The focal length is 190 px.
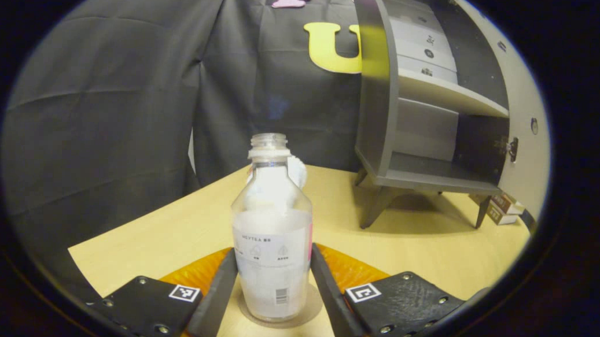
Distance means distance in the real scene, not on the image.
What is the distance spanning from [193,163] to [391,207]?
1057mm

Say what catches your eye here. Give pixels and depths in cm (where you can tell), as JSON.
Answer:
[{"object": "round brown coaster", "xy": [312, 305]}, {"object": "clear bottle", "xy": [271, 236]}, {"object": "grey cabinet", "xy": [427, 119], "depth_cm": 53.5}]

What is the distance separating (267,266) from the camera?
10.5 centimetres

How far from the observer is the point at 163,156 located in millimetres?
718

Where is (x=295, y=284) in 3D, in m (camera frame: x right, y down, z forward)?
(0.001, 0.099, 0.113)

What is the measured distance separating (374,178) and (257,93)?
29.17 inches

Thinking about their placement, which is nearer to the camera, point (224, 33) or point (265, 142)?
point (265, 142)

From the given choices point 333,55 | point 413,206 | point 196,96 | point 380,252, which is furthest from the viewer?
point 196,96

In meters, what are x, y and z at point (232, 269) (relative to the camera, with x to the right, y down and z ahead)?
(-0.048, 0.090, 0.117)

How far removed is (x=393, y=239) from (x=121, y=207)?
1014mm

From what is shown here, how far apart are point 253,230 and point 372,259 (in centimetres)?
30.7

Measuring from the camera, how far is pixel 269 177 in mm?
122

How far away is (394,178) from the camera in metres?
0.343

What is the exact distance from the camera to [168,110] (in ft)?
2.262

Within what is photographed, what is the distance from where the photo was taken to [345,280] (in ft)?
0.308

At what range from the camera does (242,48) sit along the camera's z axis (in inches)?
29.50

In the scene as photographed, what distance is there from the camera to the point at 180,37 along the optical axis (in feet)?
1.904
